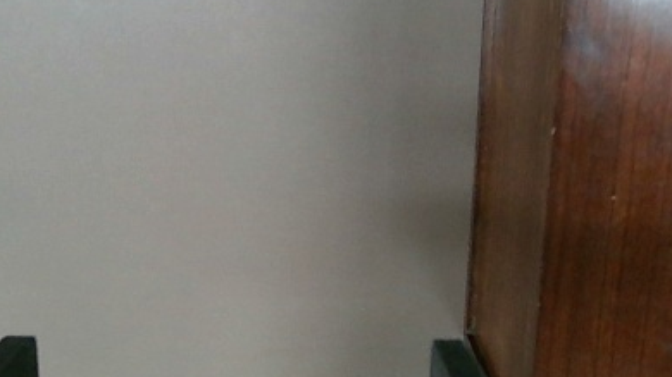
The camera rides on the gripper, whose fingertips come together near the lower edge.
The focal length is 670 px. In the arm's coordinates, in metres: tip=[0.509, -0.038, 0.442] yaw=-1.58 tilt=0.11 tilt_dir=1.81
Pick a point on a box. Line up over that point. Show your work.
Box: at (657, 203)
Spot straight below the gripper: (317, 134)
Offset right in the image ≈ 0.203 m
Offset up in the image ≈ -0.013 m
Image right, in the arm's axes = (cos(yaw), sin(yaw)) = (cos(-1.58), sin(-1.58)) = (-0.009, -1.000)
Image up, in the arm's axes = (-sin(yaw), cos(yaw)) = (1.000, -0.009)
Move = offset right · image right + offset up · image up = 0.203 · (-0.009, -1.000) + (-0.013) · (1.000, -0.009) = (-0.015, -0.203) m
Target = tip + move = (0.509, -0.038) + (-0.015, -0.203) = (0.494, -0.241) m
Length of the move = √((-0.015)² + (-0.203)²) = 0.204 m
Lined up already (within 0.02 m)? 0.204 ≥ 0.02, so no
